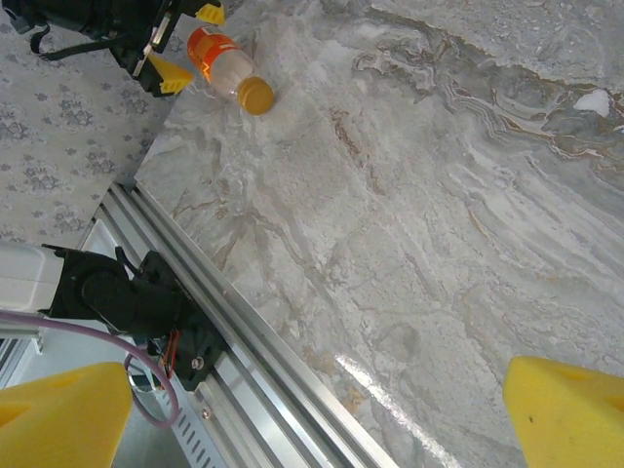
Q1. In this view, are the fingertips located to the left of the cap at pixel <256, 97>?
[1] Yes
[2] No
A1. 2

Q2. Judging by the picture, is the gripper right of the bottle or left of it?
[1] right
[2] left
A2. 1

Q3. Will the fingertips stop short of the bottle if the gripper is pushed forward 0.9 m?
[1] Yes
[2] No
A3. 2

